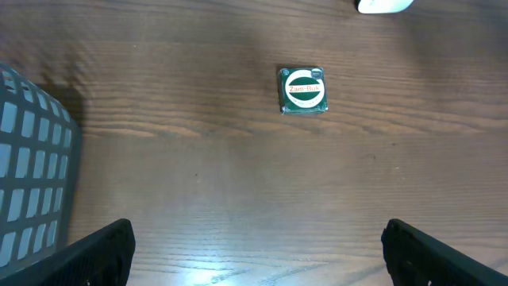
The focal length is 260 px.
In order to align with the green packet, should the arm translate left or right? Reply in plain English.
Compared with the jaws, the green packet is off to the right.
Looking down the gripper's axis, how far ahead of the tips is the green packet in metres? Reply in plain English.
Along the gripper's pointing direction, the green packet lies ahead of the fingertips by 0.287 meters.
